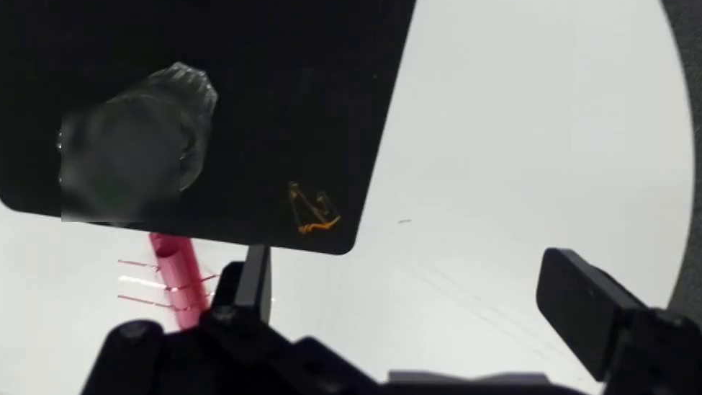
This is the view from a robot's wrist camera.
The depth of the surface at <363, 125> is 0.463 metres.
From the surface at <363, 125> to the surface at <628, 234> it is 0.313 metres.
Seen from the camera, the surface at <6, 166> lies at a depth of 0.455 metres.
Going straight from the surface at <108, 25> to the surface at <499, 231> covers 0.425 metres.
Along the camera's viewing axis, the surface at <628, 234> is 0.551 metres out.
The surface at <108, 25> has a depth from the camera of 0.399 metres.
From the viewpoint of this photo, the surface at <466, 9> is 0.422 metres away.
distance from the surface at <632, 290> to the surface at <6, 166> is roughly 0.684 metres
